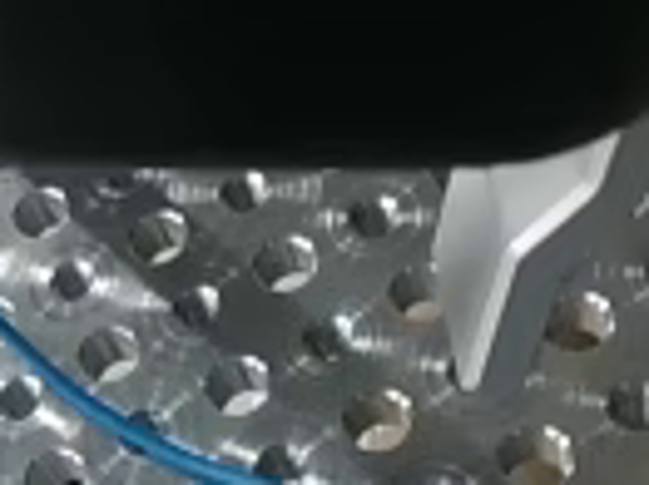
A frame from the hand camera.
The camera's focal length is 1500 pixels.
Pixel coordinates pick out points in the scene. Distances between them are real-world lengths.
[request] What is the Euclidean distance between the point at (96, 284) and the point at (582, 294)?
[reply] 6.7 centimetres.
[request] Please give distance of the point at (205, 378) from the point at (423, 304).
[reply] 3.2 centimetres.
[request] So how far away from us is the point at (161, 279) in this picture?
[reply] 21.6 centimetres.
